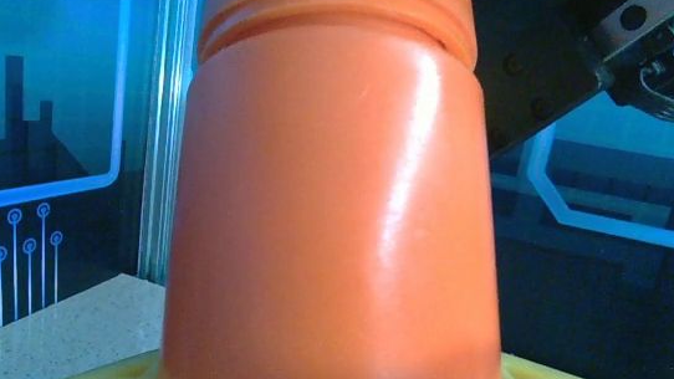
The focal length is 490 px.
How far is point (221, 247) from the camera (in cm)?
6.2
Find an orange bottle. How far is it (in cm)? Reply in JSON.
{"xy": [330, 250], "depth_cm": 5.8}
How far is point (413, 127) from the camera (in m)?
0.063
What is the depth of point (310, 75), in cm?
6.3
